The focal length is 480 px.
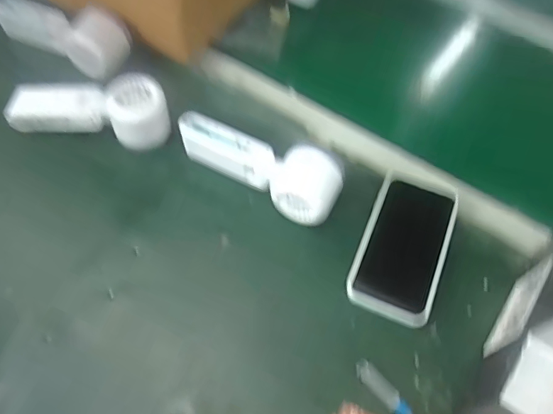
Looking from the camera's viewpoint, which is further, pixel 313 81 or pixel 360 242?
pixel 313 81

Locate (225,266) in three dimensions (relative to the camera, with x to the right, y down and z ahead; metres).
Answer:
(-0.048, 0.056, 0.448)

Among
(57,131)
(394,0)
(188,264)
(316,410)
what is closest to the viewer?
(316,410)

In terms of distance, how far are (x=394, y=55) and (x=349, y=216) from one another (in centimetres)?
39.7

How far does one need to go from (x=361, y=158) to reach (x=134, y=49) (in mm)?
285

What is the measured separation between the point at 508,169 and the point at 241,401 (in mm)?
541

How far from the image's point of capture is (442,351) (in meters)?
0.416

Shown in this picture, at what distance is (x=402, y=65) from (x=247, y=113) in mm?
341

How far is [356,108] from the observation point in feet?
2.590

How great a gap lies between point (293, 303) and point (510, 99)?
480 millimetres

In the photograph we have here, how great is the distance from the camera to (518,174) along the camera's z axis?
710 mm

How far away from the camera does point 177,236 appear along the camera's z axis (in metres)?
0.452

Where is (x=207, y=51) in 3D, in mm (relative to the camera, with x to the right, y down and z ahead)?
(-83, -187, 571)

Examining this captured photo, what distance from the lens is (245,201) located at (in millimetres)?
475

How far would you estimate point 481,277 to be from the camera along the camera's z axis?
0.454 m

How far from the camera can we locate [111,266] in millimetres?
428

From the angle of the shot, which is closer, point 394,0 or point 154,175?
point 154,175

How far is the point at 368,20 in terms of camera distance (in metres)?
0.745

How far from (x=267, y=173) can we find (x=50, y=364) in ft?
0.816

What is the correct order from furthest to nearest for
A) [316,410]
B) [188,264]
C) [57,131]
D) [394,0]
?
[394,0]
[57,131]
[188,264]
[316,410]

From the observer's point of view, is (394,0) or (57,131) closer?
(57,131)

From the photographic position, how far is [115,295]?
1.380 feet

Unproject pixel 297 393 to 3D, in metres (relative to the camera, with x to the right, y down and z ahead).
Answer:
(0.017, 0.154, 0.394)
